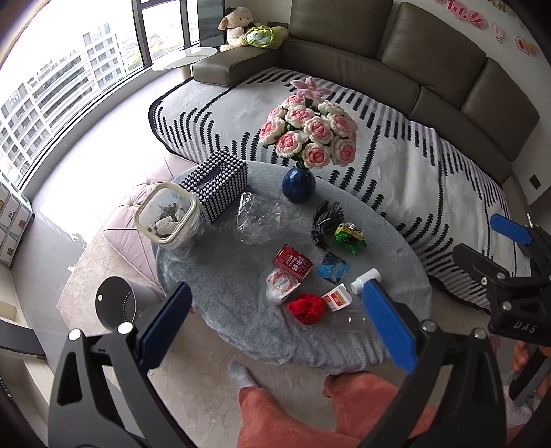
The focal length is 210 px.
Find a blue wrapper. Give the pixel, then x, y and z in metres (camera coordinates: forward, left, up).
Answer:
[332, 268], at (0.570, -0.158, -0.125)

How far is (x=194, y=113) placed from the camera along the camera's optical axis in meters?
0.84

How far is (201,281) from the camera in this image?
526mm

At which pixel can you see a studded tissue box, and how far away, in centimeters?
(217, 183), 55.3 centimeters

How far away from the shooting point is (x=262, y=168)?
0.71 meters

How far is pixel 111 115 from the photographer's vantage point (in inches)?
62.57

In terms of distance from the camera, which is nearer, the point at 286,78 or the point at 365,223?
the point at 365,223

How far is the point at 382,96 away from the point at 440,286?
117.1 centimetres

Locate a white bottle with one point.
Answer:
(365, 277)

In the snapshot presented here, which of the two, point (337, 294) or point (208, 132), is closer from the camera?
point (337, 294)

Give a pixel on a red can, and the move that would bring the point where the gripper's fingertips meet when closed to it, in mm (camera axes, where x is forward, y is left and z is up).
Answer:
[293, 261], offset (383, -42, -58)

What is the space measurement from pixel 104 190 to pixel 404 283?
1782 millimetres

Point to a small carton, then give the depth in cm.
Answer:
[338, 297], 42.7 cm

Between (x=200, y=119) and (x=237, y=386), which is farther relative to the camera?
(x=200, y=119)

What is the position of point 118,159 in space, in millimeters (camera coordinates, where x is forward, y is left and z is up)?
(1272, 1261, 512)

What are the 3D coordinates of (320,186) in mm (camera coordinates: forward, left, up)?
(695, -148, 127)

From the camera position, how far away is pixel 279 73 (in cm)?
104.8

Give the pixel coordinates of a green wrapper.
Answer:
(349,237)

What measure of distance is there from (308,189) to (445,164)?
2.750 feet

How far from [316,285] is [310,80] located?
50.2 centimetres

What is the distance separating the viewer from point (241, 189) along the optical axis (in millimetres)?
654

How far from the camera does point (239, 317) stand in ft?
1.61

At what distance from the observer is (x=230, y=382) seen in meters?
0.71
